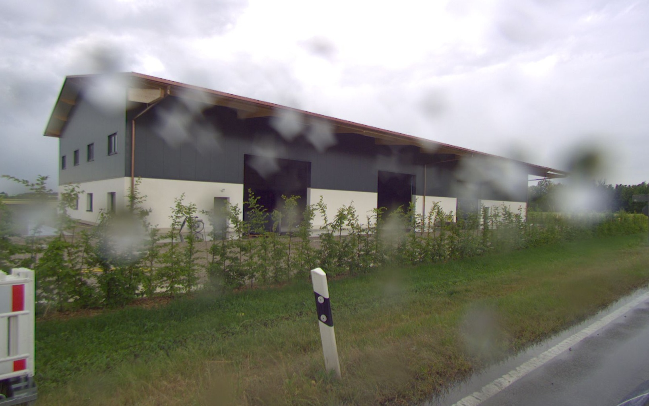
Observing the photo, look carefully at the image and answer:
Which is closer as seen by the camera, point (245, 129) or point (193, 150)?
point (193, 150)

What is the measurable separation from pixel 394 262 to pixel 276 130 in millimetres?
19070

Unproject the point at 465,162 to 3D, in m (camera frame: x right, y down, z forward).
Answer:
(16.29, -4.49, 46.35)

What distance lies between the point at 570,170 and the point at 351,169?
125 feet

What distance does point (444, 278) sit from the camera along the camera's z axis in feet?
34.3

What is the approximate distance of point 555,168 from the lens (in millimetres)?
51207

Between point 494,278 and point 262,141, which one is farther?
point 262,141

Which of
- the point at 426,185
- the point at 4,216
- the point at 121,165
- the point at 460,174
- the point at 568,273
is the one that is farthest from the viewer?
the point at 460,174

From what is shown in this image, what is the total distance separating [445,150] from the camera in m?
38.2

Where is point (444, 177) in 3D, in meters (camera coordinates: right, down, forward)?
(12.94, -2.66, 43.26)

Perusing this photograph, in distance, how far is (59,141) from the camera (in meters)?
36.8

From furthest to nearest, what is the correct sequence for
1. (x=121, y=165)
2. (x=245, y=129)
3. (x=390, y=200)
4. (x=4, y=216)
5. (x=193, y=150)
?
1. (x=390, y=200)
2. (x=245, y=129)
3. (x=193, y=150)
4. (x=121, y=165)
5. (x=4, y=216)

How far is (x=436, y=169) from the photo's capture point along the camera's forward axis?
42260 millimetres

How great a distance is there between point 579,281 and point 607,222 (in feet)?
71.5

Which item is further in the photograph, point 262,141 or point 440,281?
point 262,141

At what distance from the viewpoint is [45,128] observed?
36.5 m

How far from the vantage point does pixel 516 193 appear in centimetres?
5577

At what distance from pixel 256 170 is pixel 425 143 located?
24.5m

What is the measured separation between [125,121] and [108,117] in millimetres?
3531

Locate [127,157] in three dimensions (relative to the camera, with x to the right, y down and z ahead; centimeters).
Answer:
(-1081, -240, 2134)

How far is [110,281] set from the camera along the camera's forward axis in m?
6.22

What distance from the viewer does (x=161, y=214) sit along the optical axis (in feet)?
74.1

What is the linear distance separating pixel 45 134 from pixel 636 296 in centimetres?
4529
